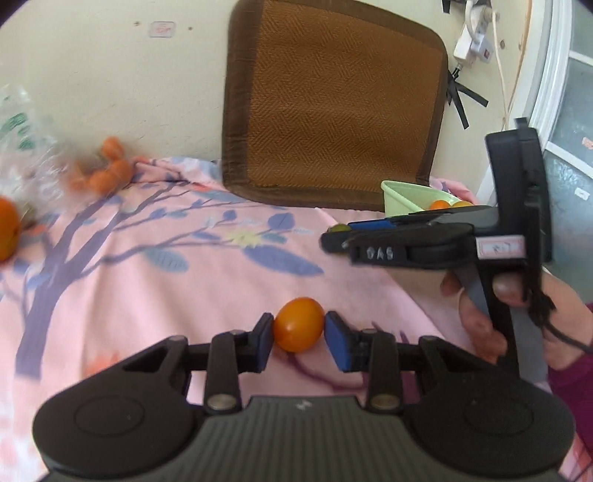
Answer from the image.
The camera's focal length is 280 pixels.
(1) Could you estimate how far the spot at (212, 224) is from the camera?
A) 12.1 centimetres
B) 123.7 centimetres
C) 26.3 centimetres
D) 57.0 centimetres
Solution: C)
(2) Is the spot at (433, 139) nearer the camera than the spot at (317, 390) is?
A) No
B) Yes
Solution: A)
(3) Tell me which of the spot at (277, 386) and the spot at (399, 50) sits nearer to the lens.
A) the spot at (277, 386)
B) the spot at (399, 50)
Solution: A)
